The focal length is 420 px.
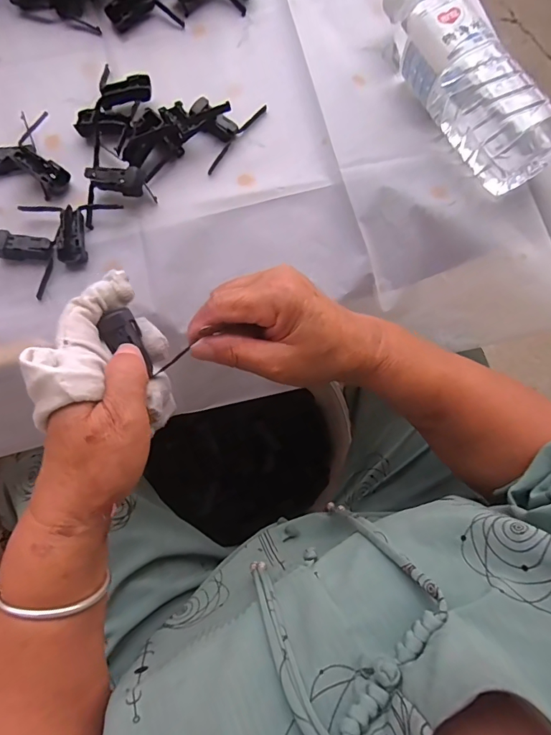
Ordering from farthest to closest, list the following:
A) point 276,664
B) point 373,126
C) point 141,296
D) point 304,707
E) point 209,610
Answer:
point 373,126 → point 141,296 → point 209,610 → point 276,664 → point 304,707

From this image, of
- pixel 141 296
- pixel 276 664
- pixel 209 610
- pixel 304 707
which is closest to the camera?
pixel 304 707

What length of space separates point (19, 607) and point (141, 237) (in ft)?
0.896

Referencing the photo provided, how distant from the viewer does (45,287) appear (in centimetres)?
34.8

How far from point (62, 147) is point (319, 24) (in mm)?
271

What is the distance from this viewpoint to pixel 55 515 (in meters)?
0.219

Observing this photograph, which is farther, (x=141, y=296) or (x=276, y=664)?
(x=141, y=296)

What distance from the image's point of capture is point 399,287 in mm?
361

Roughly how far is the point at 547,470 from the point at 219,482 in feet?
1.230

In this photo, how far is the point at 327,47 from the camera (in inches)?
15.82

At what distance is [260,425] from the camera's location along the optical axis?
0.562 metres

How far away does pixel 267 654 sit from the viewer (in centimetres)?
20.9

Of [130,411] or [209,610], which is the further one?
[209,610]

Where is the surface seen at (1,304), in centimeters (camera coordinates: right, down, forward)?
(-22.2, -5.1, 34.2)

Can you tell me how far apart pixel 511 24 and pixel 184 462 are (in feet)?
4.576

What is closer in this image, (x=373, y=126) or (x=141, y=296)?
(x=141, y=296)

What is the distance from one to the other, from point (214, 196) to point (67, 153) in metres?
0.136

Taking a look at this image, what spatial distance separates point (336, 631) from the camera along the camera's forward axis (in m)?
0.209

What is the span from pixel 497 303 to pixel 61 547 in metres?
0.363

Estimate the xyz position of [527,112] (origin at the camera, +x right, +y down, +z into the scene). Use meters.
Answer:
(0.197, -0.199, 0.331)

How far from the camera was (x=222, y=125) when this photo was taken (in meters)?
0.374

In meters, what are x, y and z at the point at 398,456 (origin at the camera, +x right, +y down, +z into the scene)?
(0.123, 0.089, 0.424)

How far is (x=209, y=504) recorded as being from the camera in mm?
535
